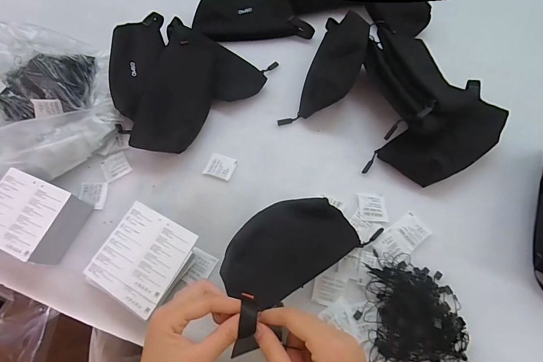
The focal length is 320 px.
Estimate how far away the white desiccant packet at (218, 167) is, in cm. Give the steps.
Opposite edges: (207, 163), (233, 171)
Actual size ≈ 4.1 cm
Size in pixels = √((233 - 207)² + (171 - 163)²) = 27 px
Depth = focal length × actual size / size in pixels = 320 × 4.1 / 27 = 48.6 cm
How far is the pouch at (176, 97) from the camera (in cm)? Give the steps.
Opposite edges: (196, 32), (150, 151)
Actual size ≈ 19.7 cm
Size in pixels = √((196 - 150)² + (151 - 32)²) = 128 px
Depth = focal length × actual size / size in pixels = 320 × 19.7 / 128 = 49.2 cm
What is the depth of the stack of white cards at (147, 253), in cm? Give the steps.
Opposite edges: (169, 218), (114, 298)
Actual size ≈ 12.2 cm
Size in pixels = √((169 - 114)² + (298 - 218)²) = 97 px
Depth = focal length × actual size / size in pixels = 320 × 12.2 / 97 = 40.2 cm
